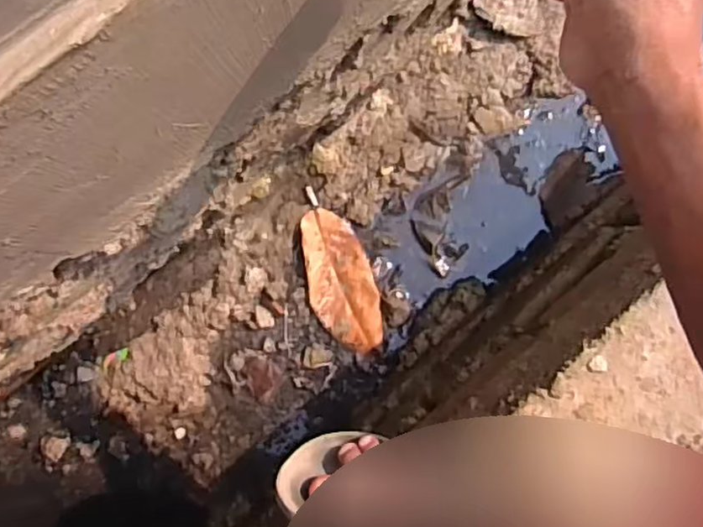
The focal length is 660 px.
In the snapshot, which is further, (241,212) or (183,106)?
(241,212)

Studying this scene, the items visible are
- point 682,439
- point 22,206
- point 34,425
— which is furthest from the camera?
point 34,425

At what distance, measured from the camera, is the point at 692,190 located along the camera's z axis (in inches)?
12.84

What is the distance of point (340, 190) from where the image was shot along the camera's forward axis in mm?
927

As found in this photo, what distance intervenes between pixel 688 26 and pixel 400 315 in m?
0.650

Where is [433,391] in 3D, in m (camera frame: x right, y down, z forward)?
(0.090, 0.141, 0.732)

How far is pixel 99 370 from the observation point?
2.899 feet

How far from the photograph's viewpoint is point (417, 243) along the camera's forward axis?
3.072 feet

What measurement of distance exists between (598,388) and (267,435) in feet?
1.582

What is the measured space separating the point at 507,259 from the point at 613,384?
1.289 ft

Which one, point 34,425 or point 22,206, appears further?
point 34,425

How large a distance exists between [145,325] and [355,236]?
314 mm

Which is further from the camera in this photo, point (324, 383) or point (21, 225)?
point (324, 383)

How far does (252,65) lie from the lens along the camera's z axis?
453 millimetres

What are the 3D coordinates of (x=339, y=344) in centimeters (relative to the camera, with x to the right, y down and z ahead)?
(-1.7, 11.2, 91.2)

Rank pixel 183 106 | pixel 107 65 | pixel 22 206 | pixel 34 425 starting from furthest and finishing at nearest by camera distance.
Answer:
pixel 34 425 → pixel 183 106 → pixel 22 206 → pixel 107 65

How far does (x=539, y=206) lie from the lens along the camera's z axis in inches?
37.24

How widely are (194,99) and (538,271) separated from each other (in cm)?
53.2

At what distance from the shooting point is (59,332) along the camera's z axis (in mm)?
636

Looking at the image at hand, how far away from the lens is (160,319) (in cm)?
89.6

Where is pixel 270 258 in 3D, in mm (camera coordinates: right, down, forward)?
(-112, -6, 916)

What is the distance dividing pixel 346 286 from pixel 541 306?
29.0 cm

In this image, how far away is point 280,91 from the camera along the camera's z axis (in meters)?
0.538
